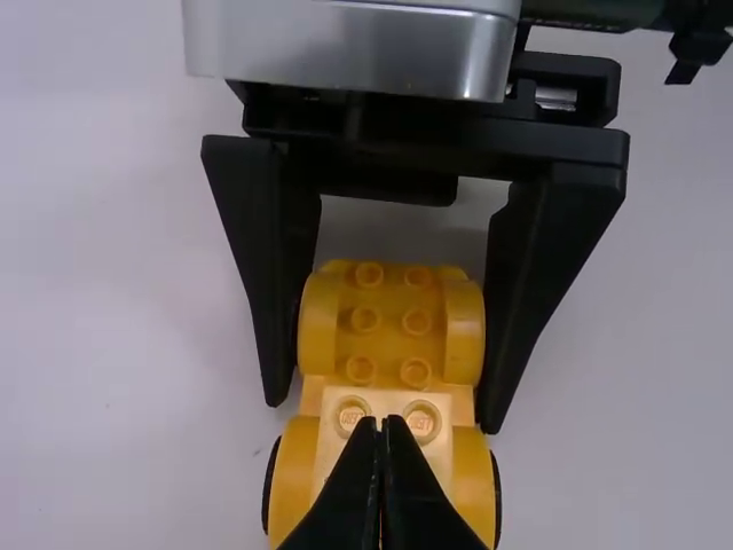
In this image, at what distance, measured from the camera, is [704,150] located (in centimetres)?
20.7

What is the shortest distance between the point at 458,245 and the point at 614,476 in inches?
3.75

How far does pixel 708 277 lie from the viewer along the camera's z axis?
0.174 metres

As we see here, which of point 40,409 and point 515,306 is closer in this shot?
point 515,306

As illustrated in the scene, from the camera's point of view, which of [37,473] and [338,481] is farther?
[37,473]

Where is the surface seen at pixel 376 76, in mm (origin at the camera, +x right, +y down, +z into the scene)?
(0, -31, 68)

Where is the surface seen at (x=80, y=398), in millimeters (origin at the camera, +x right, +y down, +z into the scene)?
(-100, 40, 149)

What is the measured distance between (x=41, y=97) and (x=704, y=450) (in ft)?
1.052

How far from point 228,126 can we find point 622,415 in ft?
0.668

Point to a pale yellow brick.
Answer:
(386,408)

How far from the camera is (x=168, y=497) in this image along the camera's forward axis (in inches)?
5.30

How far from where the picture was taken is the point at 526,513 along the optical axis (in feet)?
0.438

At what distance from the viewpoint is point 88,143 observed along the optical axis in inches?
8.13

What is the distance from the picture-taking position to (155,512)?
0.133 m

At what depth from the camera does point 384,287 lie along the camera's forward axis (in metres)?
0.135

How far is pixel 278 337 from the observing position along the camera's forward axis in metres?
0.127

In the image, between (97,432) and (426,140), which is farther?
(97,432)

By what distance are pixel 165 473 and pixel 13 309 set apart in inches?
3.52
